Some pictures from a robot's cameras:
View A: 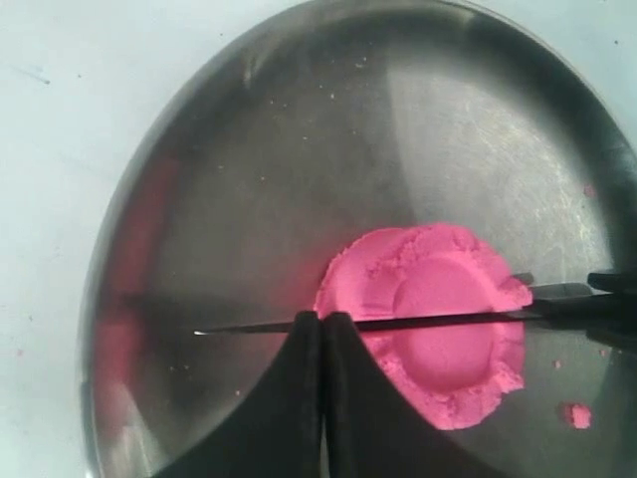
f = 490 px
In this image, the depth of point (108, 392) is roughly 141 millimetres.
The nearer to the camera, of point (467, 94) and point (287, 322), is point (287, 322).
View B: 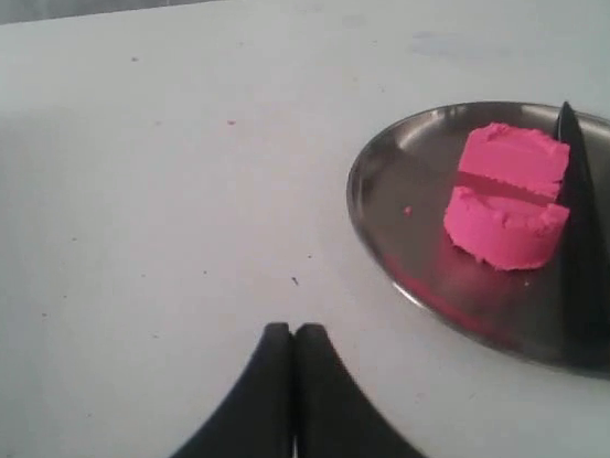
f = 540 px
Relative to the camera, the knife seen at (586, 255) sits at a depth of 343 millimetres.
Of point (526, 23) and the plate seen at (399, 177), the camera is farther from point (526, 23).
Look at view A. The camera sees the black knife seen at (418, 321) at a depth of 158 millimetres.
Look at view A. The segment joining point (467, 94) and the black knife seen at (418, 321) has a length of 110 millimetres.
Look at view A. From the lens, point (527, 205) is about 223 millimetres away.
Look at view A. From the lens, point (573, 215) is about 234 millimetres away.
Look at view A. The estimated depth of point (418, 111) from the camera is 205 millimetres.
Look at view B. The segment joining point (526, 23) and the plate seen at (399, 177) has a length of 353 millimetres.
